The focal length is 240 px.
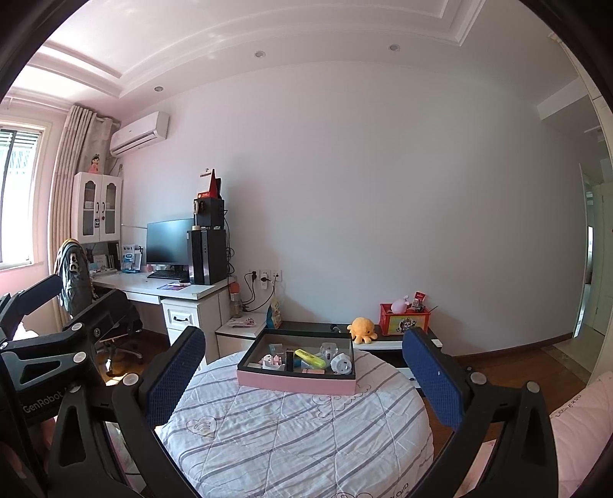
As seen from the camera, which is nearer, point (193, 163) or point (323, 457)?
point (323, 457)

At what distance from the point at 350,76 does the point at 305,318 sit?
6.661ft

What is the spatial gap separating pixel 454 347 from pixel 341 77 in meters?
2.455

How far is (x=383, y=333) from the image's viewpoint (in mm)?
1478

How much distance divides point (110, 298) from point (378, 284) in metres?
1.683

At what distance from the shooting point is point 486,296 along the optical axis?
4.937 ft

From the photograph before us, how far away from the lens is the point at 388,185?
1.560m

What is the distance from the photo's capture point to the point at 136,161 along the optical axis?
1.900 metres

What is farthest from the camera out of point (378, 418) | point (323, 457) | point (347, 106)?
point (347, 106)

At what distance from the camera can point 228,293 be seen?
1.674 meters

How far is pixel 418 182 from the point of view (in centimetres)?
151.9

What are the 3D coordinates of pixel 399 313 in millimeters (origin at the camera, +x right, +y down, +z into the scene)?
(643, 337, 1438)

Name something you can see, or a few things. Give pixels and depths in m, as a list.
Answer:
- round striped bed (290, 432): 0.365 m
- white round holder (341, 363): 0.537 m
- red box (404, 320): 1.431 m
- yellow highlighter (309, 356): 0.581 m
- orange plush (362, 328): 1.398 m
- white desk (159, 293): 1.323 m

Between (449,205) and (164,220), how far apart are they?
2407 mm

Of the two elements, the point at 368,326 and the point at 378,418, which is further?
the point at 368,326

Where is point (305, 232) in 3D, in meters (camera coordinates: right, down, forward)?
(0.022, -0.217, 1.685)

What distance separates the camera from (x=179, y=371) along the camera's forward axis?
0.082 m

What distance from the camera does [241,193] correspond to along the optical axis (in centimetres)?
172.9
